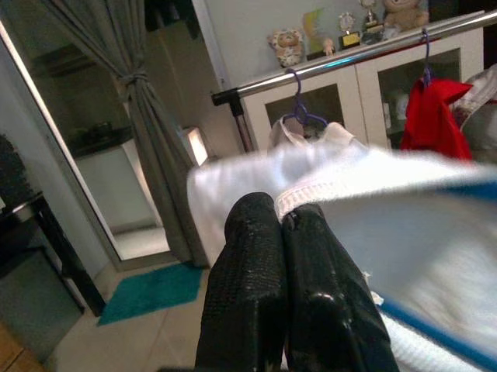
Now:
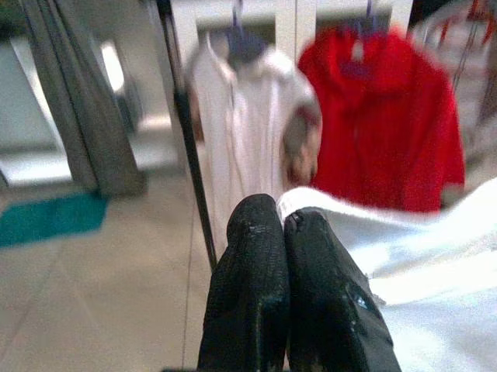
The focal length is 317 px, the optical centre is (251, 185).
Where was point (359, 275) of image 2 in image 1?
on the gripper
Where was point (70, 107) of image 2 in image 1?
[166, 189]
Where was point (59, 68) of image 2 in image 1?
[157, 159]
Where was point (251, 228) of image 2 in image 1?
on the gripper
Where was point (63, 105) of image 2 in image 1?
[161, 189]
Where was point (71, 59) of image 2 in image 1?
[166, 150]
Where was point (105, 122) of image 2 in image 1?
hidden
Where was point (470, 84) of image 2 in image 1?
out of view
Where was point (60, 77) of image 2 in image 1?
[158, 166]
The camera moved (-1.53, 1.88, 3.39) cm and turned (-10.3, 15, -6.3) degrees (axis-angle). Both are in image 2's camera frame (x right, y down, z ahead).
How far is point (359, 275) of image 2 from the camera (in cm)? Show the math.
Same point in image 1: it moves with the camera, so can't triangulate
Estimated depth ≈ 6.6 cm
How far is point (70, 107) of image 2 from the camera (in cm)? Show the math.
Same point in image 1: (166, 189)
Lens distortion: small
Without the rotation = (166, 189) rotated by (10.3, -15, 6.3) degrees = (69, 113)
Disparity in y = 113 - 107 = 6 px, too small to triangulate
Estimated depth ≈ 113.1 cm
